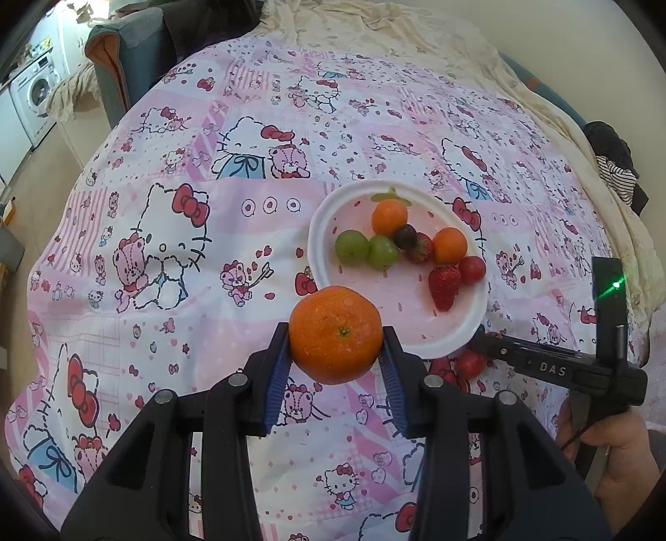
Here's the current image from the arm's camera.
Out of the cherry tomato at (473,267) and the big orange mandarin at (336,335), which is bigger in real life? Format: JSON
Answer:
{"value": "big orange mandarin"}
To end up at the cherry tomato at (473,267), does the big orange mandarin have to move farther from the camera or closer to it? Format: JSON
Answer:
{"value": "farther"}
Which side of the image would the big orange mandarin move toward on its way to the cherry tomato at (473,267), the left or the right? Format: JSON
Answer:
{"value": "right"}
